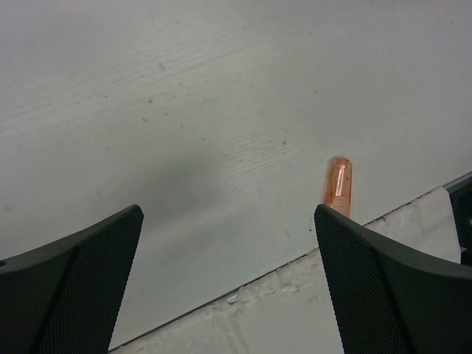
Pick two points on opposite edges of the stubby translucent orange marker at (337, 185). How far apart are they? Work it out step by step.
True span ≈ 2.4 cm
Edges: (325, 185), (350, 187)
Apparent span = √((350 − 325)² + (187 − 185)²) = 25 px
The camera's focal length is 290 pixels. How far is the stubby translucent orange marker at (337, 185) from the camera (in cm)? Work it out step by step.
Distance from the camera = focal length × true span / apparent span = 290 × 2.4 / 25 = 27.8 cm
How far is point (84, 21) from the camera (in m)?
0.211
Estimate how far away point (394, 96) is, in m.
0.291
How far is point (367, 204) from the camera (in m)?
0.300
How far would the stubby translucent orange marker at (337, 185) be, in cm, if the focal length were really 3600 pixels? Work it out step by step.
Distance from the camera = focal length × true span / apparent span = 3600 × 2.4 / 25 = 345.6 cm
